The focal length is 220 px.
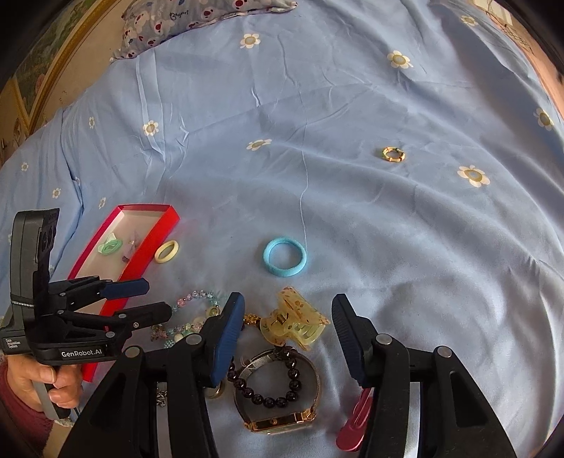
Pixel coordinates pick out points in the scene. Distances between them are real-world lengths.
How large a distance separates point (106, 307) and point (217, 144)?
362 mm

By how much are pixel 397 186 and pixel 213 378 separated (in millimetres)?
205

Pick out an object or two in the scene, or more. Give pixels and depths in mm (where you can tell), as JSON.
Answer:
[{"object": "gold watch", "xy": [282, 421], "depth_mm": 86}, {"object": "blue hair tie", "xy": [284, 261]}, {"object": "pink clip", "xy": [353, 430]}, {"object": "dark bead bracelet", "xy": [279, 384]}, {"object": "small gold ring", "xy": [394, 154]}, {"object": "blue flowered bedsheet", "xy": [405, 247], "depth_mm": 150}]

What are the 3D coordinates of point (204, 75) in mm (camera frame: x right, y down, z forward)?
(-194, -393, 374)

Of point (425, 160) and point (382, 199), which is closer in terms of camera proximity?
point (382, 199)

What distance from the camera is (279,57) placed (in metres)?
0.335

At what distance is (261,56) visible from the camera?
1.120 feet

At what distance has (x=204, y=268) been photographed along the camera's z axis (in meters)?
0.211

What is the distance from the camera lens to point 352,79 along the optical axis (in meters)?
0.310

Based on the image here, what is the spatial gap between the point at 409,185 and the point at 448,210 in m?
0.046

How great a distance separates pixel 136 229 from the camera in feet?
1.022

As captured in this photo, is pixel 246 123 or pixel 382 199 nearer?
pixel 382 199

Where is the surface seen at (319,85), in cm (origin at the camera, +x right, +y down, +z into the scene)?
(6.2, -29.9, 33.2)

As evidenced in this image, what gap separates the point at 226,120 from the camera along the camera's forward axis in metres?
0.405

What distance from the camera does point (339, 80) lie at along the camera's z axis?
31.8cm

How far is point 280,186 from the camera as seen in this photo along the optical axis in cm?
23.9

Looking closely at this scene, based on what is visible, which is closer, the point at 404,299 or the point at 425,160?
the point at 404,299
